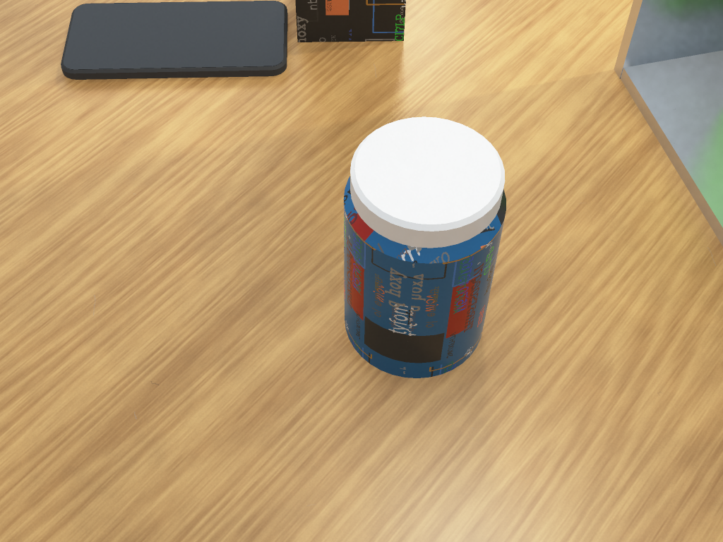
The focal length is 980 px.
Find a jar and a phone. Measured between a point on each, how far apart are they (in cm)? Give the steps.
Jar: at (421, 244), depth ≈ 40.9 cm
Phone: at (176, 40), depth ≈ 63.8 cm
Gap in the image plane ≈ 20.1 cm
Depth gap = 63.8 − 40.9 = 22.9 cm
Distance = √(gap in the image plane² + depth gap²) = √(20.1² + 22.9²) = 30.5 cm
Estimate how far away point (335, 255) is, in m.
0.544
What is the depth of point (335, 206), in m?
0.565
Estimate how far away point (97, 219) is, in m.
0.557
